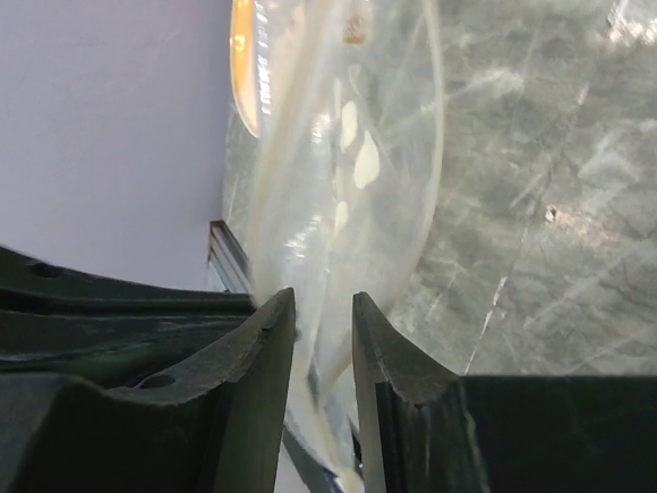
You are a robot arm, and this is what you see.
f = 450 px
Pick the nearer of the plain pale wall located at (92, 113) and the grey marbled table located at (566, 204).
the grey marbled table
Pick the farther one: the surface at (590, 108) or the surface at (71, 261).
the surface at (71, 261)
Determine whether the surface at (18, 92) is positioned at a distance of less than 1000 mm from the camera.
yes
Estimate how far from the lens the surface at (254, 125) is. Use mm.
approx. 521 mm
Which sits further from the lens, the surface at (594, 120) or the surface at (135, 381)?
the surface at (594, 120)
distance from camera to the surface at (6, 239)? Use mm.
approx. 614 mm
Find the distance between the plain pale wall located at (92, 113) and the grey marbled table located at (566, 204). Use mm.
approx. 589 mm
